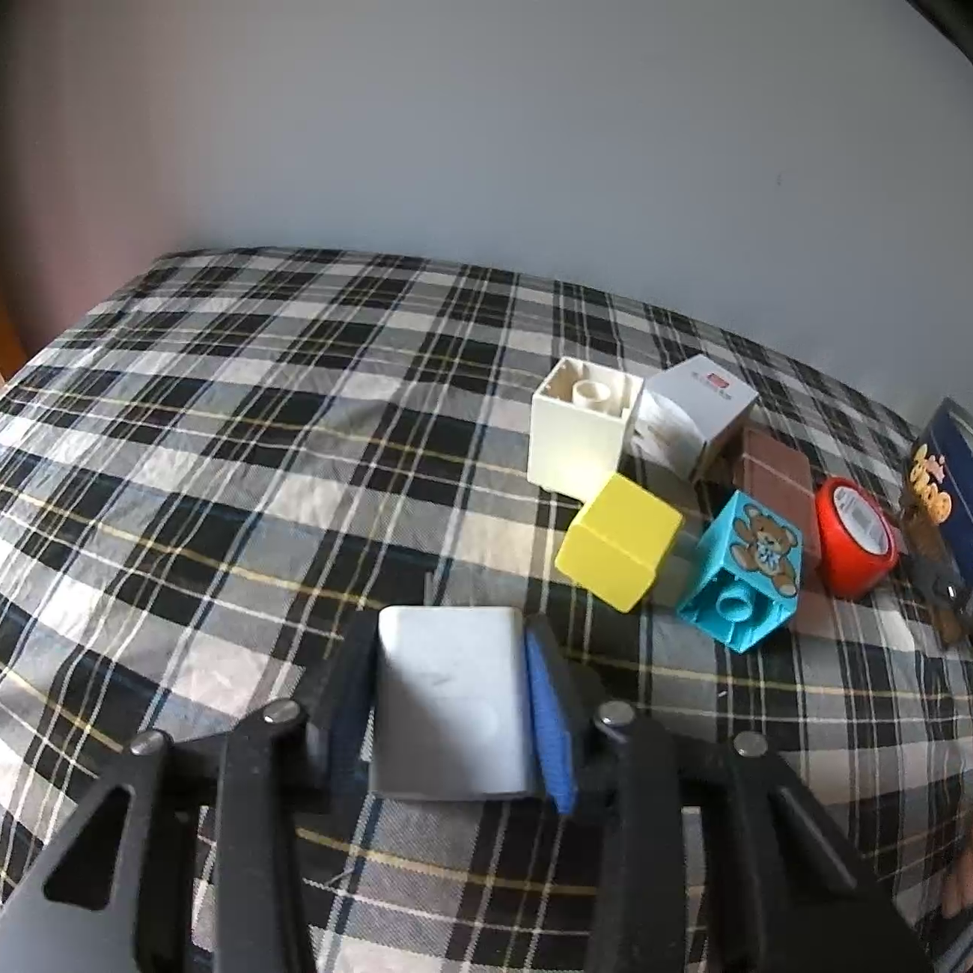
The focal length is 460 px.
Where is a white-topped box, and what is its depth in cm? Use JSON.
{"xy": [581, 427], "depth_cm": 14.1}
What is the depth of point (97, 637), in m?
0.114
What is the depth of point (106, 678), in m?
0.106
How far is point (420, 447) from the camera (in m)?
0.181
